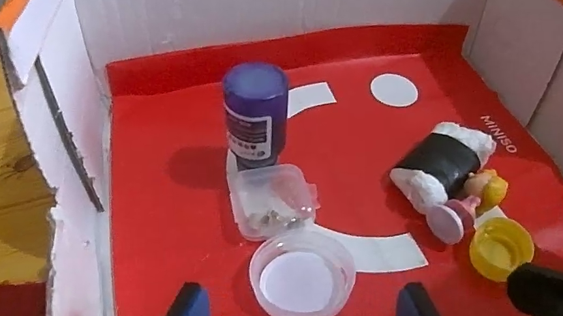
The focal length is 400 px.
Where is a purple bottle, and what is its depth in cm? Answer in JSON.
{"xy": [252, 88], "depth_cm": 15.3}
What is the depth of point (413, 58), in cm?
27.2
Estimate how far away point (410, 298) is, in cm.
10.1
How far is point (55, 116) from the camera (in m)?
0.14
